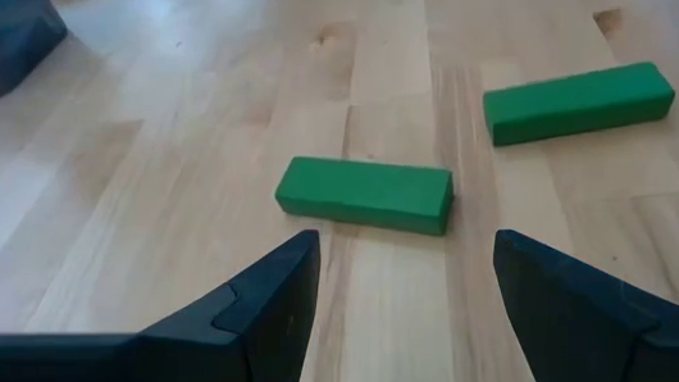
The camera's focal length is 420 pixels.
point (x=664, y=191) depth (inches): 5.9
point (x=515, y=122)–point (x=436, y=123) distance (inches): 1.6
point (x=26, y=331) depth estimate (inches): 7.6
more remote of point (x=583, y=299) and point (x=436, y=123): point (x=436, y=123)
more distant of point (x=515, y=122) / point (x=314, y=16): point (x=314, y=16)
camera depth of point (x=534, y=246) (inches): 3.5
